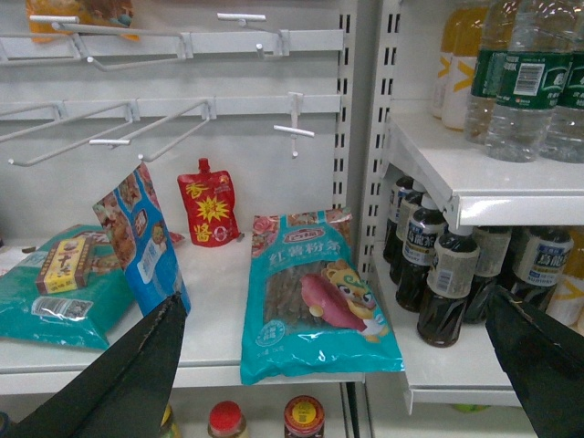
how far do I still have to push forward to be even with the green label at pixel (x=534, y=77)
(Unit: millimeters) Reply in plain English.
Looking down the gripper's axis, the fingertips are behind the green label at pixel (x=534, y=77) by 337 millimeters.
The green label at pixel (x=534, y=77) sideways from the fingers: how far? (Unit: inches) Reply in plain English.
The off-center distance of the green label at pixel (x=534, y=77) from the gripper centerline is 9.5 inches to the right.
